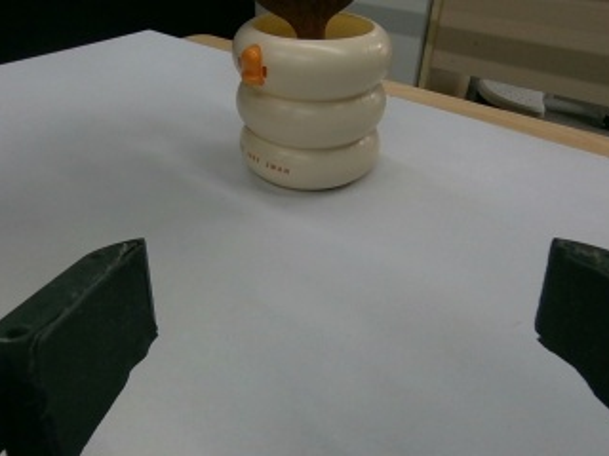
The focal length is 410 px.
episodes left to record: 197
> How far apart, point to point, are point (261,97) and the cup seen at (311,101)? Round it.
3 centimeters.
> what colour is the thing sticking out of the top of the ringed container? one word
brown
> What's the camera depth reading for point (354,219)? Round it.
27 centimeters.
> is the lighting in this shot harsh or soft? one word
soft
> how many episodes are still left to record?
197 episodes
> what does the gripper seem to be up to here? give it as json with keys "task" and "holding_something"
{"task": "unclear, maybe approaching the container on the table", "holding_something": false}
